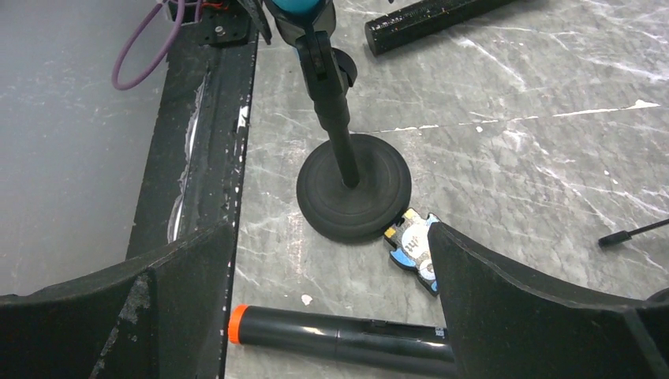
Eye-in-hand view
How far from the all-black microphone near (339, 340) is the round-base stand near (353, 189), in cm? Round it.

13

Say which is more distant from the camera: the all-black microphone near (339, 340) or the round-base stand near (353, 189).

round-base stand

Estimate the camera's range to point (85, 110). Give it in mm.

447

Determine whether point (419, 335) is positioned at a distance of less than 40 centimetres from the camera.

yes

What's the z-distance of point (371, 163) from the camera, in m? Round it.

0.34

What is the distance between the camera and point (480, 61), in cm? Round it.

39

